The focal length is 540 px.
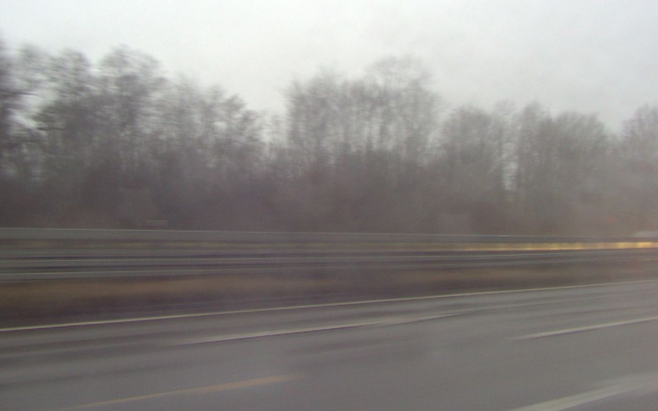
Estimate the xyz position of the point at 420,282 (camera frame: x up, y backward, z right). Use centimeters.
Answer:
(-171, -1270, 207)

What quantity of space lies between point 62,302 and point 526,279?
1157cm

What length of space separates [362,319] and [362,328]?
732mm

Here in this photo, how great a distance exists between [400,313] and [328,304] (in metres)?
2.47

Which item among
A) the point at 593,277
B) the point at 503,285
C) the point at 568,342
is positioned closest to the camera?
the point at 568,342

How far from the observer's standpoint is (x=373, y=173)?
51582 mm

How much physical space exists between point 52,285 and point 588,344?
770 centimetres

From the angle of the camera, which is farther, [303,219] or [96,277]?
[303,219]

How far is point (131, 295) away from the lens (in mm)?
8691

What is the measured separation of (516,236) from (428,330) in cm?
980

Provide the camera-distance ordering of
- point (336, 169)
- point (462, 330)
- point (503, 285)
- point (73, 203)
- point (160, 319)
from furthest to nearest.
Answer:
point (336, 169), point (73, 203), point (503, 285), point (160, 319), point (462, 330)

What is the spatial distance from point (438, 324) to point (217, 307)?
12.8 feet

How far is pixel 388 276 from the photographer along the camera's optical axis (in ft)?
40.5

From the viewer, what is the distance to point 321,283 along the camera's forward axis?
11.1 m

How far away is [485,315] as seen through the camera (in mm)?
9125

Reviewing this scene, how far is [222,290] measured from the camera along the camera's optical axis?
972cm

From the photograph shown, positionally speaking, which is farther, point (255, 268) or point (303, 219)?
point (303, 219)

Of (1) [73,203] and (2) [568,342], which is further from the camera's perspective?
(1) [73,203]

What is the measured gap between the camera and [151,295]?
29.1 ft

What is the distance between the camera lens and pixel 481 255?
1530 centimetres

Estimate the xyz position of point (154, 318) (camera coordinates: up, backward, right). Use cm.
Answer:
(-182, -877, -295)

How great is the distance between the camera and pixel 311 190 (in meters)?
40.5

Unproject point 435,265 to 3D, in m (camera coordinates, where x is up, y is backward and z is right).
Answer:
(-1.55, -14.79, 2.79)
